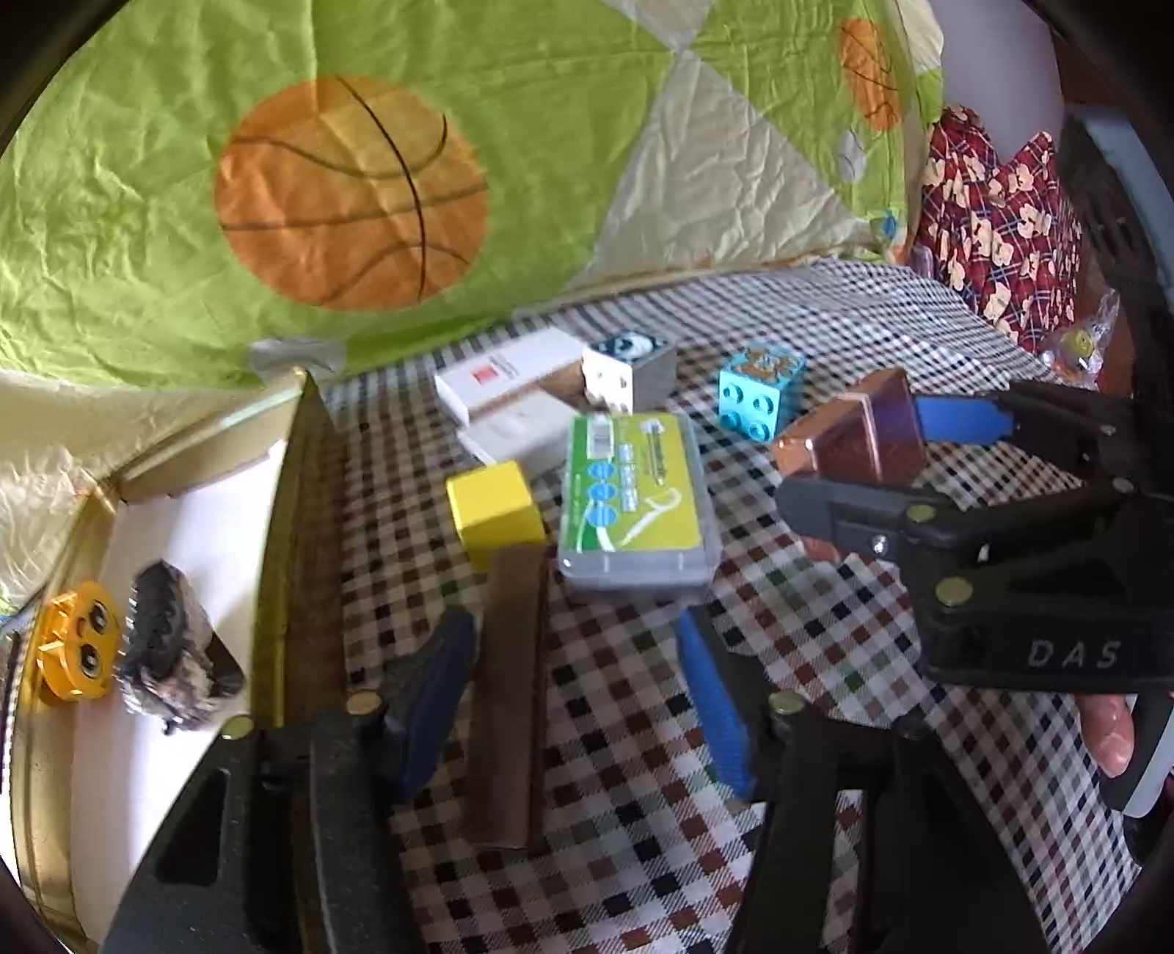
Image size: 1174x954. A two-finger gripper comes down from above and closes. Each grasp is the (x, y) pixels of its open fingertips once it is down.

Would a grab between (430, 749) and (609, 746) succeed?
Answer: Yes

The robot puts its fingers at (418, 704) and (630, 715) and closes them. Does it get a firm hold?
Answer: Yes

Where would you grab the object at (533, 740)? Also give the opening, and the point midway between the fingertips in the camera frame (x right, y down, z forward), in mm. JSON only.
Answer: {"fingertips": [[454, 696], [587, 697]], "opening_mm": 41, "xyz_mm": [-16, 58, 123]}

